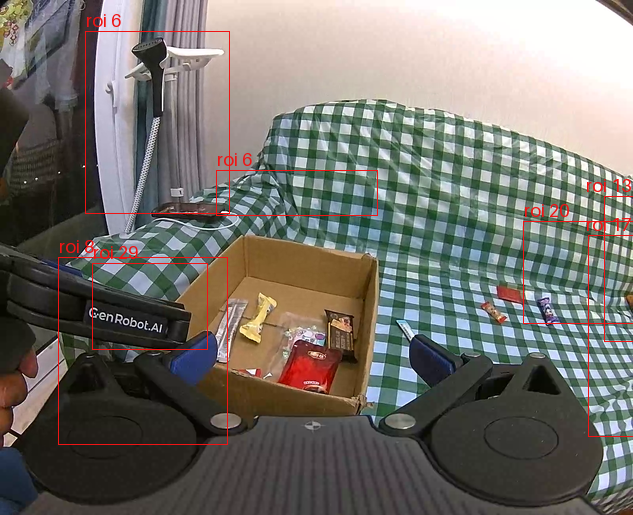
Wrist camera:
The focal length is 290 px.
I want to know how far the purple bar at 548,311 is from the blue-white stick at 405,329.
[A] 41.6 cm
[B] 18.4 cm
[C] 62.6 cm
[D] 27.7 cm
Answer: A
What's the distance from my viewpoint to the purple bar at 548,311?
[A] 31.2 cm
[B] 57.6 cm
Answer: B
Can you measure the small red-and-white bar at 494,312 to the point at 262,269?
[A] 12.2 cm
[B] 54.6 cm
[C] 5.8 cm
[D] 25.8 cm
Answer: B
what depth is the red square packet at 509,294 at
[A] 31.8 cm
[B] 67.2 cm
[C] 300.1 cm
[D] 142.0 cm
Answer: B
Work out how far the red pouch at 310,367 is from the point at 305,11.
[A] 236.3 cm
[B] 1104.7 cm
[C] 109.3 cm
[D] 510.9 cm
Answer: C
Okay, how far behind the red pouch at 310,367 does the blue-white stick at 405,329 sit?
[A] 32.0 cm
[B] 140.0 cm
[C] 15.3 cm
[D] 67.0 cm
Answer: C
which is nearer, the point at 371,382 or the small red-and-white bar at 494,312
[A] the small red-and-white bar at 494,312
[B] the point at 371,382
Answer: B
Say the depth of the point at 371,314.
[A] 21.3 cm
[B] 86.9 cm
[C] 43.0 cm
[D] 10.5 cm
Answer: C
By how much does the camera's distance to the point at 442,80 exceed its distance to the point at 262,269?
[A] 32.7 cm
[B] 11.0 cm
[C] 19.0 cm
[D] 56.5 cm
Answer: B
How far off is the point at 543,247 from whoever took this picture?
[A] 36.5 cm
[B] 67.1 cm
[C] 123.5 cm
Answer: B
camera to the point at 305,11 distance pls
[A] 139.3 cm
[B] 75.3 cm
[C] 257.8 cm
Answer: B
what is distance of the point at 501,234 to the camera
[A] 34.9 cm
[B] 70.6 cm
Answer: B
